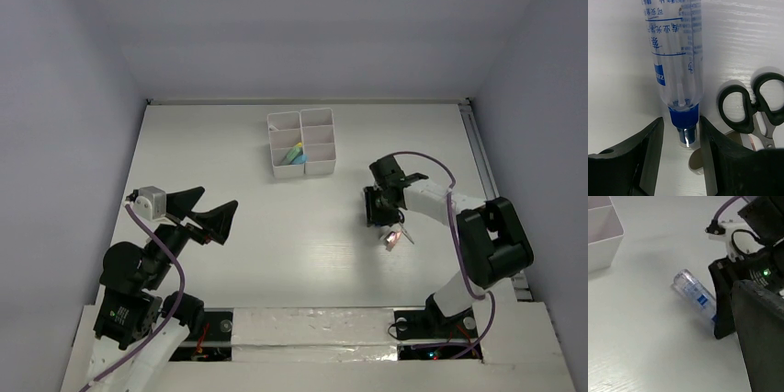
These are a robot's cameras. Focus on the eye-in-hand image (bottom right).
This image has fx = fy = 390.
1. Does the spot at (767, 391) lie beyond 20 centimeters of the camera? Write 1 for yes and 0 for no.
0
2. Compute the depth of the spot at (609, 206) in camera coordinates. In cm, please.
58.3 centimeters.
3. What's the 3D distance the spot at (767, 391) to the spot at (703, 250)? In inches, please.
25.7 inches.
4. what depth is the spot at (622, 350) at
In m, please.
0.540 meters.
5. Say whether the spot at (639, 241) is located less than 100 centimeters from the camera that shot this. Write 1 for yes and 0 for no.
1
